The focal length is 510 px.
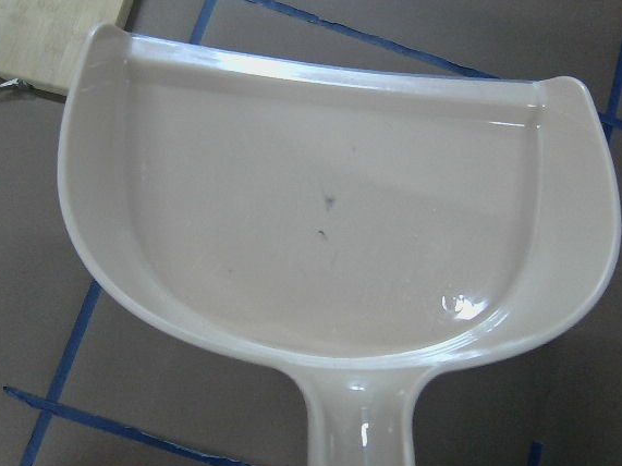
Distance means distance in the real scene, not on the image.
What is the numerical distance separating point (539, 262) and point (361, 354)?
0.090 m

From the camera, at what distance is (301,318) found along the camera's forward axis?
20.7 centimetres

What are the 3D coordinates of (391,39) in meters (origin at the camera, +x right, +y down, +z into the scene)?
(0.077, -0.185, 0.488)

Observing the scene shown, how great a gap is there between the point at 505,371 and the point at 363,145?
0.955ft

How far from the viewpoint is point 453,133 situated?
246 millimetres

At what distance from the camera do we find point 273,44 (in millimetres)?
481

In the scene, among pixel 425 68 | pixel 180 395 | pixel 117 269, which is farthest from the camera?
pixel 425 68

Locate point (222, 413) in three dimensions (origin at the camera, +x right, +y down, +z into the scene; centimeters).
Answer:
(-7.3, 14.9, 41.7)

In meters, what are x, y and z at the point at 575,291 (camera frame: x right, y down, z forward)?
(0.107, 0.024, 0.201)

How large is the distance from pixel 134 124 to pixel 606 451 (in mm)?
451

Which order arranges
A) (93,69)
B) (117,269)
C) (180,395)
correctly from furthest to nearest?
(180,395) → (93,69) → (117,269)

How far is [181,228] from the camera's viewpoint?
223 millimetres

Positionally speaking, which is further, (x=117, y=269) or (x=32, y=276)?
(x=32, y=276)

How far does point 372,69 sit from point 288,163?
0.932 feet

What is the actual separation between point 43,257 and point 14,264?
24mm

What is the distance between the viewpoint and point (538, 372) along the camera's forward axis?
1.423 ft

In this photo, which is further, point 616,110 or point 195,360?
point 616,110

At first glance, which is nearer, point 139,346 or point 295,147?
point 295,147

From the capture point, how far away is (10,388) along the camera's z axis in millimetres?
414

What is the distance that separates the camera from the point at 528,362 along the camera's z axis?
0.435 meters

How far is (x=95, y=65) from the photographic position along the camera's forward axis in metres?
0.229

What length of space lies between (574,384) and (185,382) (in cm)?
33.5

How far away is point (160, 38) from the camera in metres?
0.478
